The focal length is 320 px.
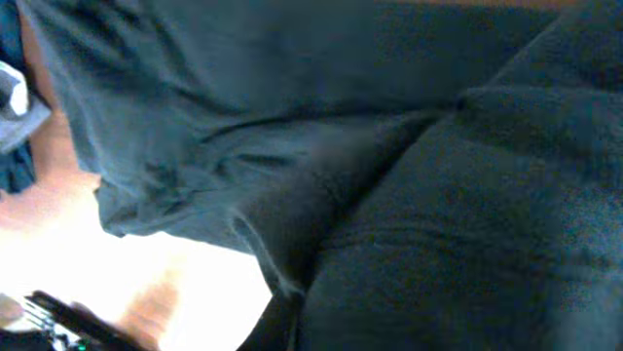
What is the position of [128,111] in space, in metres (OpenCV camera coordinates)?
(-0.172, -0.060, 0.298)

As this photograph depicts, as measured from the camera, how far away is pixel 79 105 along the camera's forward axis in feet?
1.030

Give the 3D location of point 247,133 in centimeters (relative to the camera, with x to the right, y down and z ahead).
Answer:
(-5.2, -3.5, 26.8)

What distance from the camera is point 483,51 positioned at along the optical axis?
0.199 metres

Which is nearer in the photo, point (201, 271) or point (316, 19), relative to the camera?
point (316, 19)

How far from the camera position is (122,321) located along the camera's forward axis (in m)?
0.476

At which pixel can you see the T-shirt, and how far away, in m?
[293, 117], 0.258 m

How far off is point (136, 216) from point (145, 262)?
100 millimetres

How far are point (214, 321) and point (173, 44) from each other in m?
0.310

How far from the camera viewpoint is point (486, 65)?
0.199 meters

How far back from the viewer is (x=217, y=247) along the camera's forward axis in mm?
345

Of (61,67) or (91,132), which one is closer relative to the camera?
(61,67)

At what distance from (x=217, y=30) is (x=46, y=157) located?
358 mm

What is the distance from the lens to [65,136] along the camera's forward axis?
408 millimetres

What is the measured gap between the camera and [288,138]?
255 mm

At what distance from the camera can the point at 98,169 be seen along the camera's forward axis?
1.169ft

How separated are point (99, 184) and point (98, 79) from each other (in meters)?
0.139

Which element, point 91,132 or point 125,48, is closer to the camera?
point 125,48
